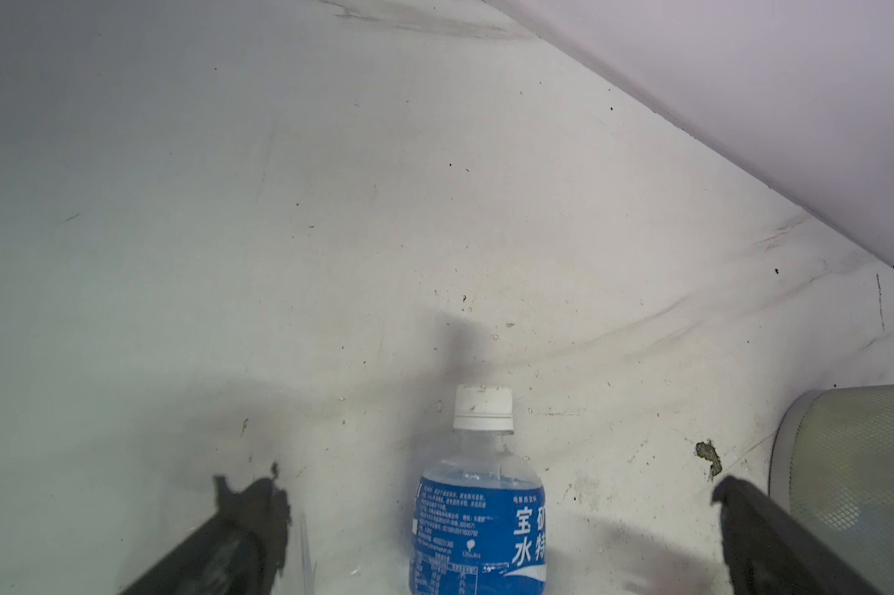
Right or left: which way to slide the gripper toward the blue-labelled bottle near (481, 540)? The blue-labelled bottle near (481, 540)? left.
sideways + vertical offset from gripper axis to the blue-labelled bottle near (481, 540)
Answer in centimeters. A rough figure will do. It's 1 centimeter left and 10 centimeters down.
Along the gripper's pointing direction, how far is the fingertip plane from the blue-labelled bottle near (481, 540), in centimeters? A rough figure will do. 5 centimeters forward.
